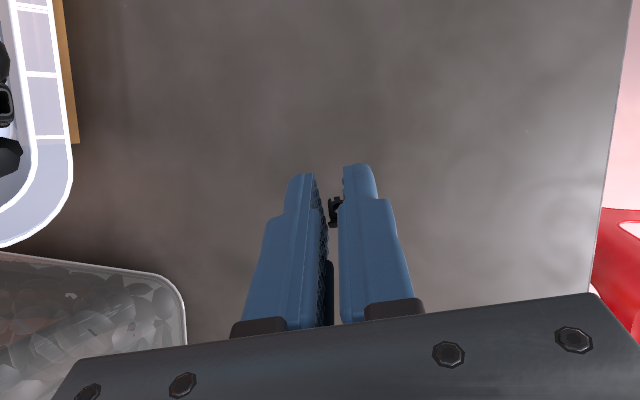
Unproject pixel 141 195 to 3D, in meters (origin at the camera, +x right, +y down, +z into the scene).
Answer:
(-0.116, -0.003, 0.247)

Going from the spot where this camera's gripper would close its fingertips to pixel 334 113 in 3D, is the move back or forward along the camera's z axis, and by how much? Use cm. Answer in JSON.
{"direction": "forward", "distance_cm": 4.6}

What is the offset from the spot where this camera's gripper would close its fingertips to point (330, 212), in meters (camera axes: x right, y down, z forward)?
(-0.002, 0.006, 0.006)

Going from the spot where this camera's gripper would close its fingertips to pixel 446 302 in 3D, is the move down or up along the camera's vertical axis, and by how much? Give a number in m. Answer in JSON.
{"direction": "down", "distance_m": 0.054}

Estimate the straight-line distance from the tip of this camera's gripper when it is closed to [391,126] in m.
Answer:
0.061

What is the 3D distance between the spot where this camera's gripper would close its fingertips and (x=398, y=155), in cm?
5.7

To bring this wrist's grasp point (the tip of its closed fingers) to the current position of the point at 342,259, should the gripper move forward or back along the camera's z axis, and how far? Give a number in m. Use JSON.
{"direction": "back", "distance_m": 0.055}

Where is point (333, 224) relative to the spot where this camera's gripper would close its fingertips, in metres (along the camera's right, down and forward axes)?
(0.000, 0.011, 0.004)

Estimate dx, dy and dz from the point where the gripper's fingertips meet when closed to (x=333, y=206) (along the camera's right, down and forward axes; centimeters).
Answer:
(0.0, 0.3, 0.7)

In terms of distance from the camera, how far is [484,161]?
0.596ft

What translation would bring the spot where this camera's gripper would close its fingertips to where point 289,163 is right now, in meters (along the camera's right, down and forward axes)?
(-0.023, -0.020, 0.058)

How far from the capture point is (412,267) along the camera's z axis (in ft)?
0.662

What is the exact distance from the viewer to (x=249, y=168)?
0.721ft

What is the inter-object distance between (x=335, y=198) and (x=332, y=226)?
0.040ft

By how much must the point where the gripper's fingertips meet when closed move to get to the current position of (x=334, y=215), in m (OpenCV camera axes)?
(0.000, 0.007, 0.004)

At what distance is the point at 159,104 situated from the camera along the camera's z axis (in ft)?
0.755

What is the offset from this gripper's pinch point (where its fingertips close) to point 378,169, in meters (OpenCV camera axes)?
(0.024, -0.016, 0.044)

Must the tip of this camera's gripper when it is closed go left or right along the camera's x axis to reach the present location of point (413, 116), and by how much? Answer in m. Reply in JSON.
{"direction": "right", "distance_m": 0.040}
